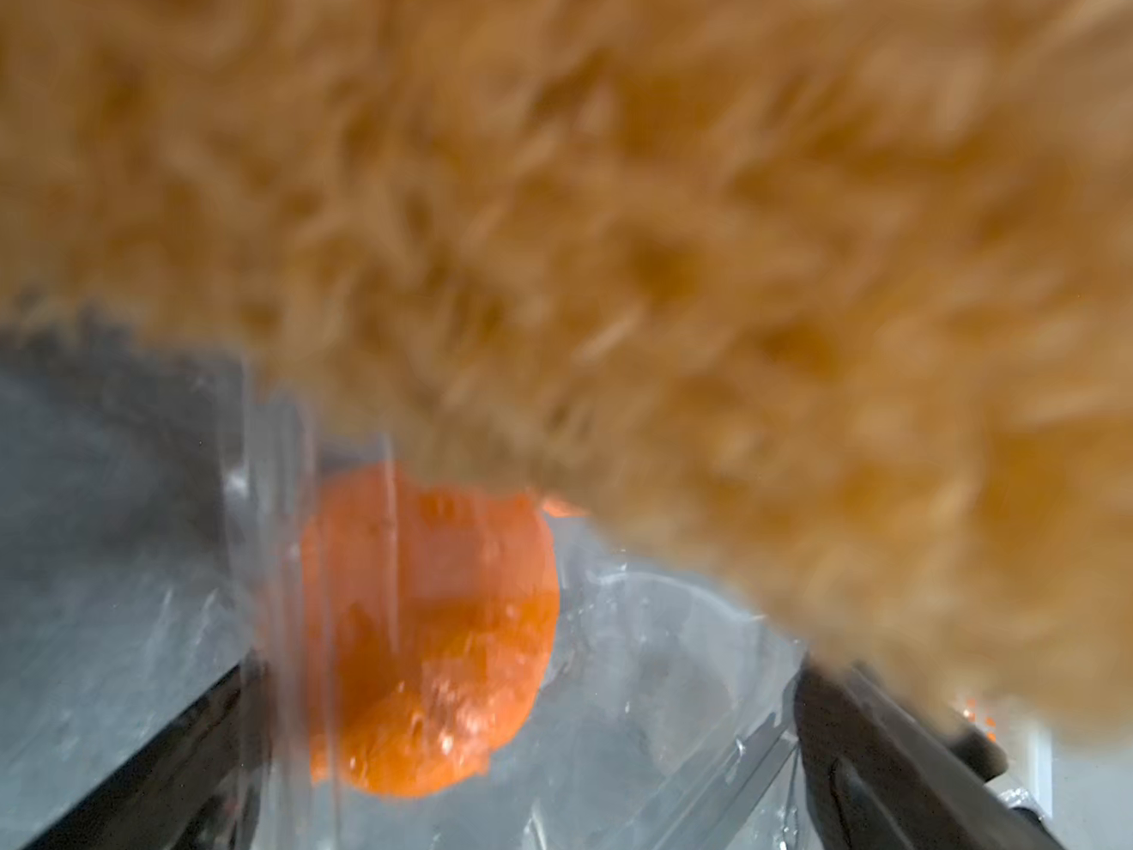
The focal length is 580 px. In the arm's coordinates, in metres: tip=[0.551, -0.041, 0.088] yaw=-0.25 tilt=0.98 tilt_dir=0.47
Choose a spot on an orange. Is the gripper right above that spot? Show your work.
Orange: pixel (433, 632)
Where the gripper would land: (454, 668)
Offset right in the image ≈ -0.003 m
Offset up in the image ≈ 0.007 m
Image right, in the arm's axes = (cos(yaw), sin(yaw)) = (cos(-0.25), sin(-0.25)) = (0.969, -0.247)
Image up, in the arm's axes = (-sin(yaw), cos(yaw)) = (0.247, 0.969)
Move = offset right × image right + offset up × image up = -0.003 × (0.969, -0.247) + 0.007 × (0.247, 0.969) = (-0.001, 0.008) m
Goal = tip + move = (0.551, -0.041) + (-0.001, 0.008) = (0.550, -0.033) m
Length of the move = √((-0.001)² + 0.008²) = 0.008 m
Lined up (within 0.02 m)? 0.008 < 0.02, so yes
